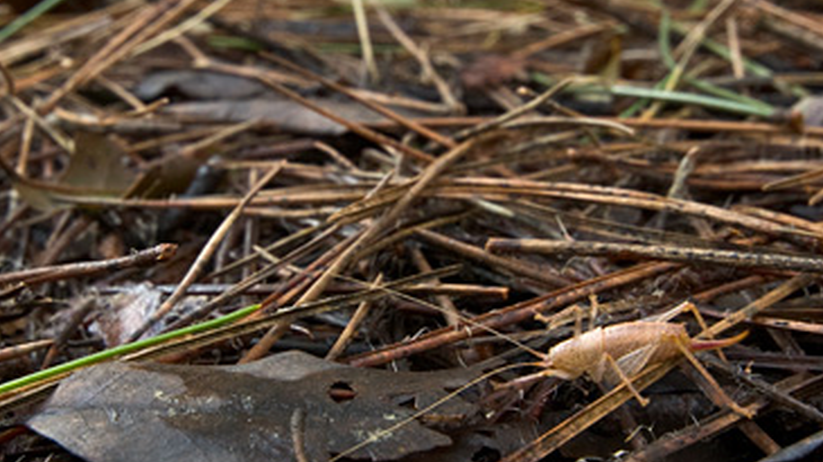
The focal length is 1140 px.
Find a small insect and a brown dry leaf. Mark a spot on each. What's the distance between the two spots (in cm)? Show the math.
Small insect: at (630, 354), depth ~ 13.0 cm
Brown dry leaf: at (244, 424), depth ~ 12.3 cm
Gap across the image ~ 4.4 cm
Depth gap = 13.0 - 12.3 = 0.7 cm
Total distance = sqrt(gap across the image**2 + depth gap**2) = sqrt(4.4**2 + 0.7**2) = 4.5 cm
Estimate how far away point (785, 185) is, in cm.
17.8
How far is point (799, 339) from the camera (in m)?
0.146
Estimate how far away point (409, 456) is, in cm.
12.6
